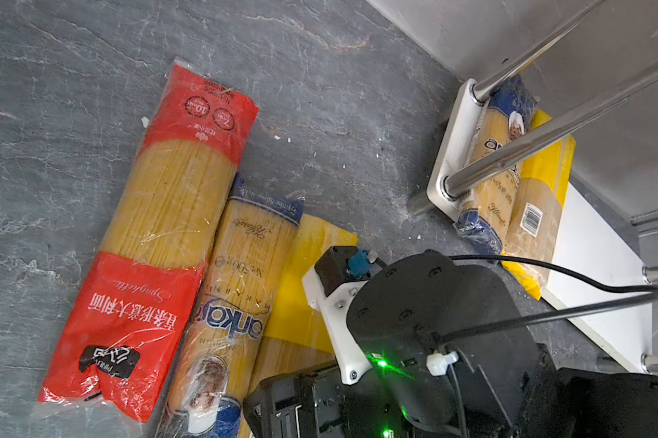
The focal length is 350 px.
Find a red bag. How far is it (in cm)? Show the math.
Location: (157, 232)
Opposite edges: (100, 393), (223, 86)
Apparent span = √((223 − 100)² + (393 − 86)²) = 331 px
Actual span ≈ 26.6 cm
Distance = focal length × actual span / apparent span = 350 × 26.6 / 331 = 28.1 cm
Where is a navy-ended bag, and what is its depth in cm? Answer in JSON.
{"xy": [233, 308], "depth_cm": 29.8}
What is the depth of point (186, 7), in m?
0.368
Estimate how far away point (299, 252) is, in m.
0.346
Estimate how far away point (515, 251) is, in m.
0.410
